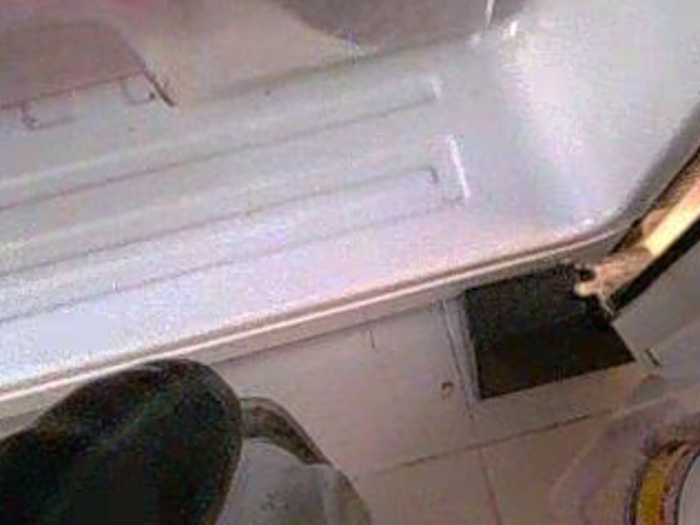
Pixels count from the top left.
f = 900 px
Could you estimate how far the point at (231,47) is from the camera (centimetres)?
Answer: 42.6 cm, roughly.
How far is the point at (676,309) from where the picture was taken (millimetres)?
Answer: Roughly 384 mm.
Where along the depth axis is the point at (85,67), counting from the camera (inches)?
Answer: The point at (85,67) sits about 16.8 in away.
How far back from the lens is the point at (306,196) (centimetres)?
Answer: Approximately 43.8 cm.
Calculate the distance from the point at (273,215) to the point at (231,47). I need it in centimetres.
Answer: Roughly 7.8 cm.
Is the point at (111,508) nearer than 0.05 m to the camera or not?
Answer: no
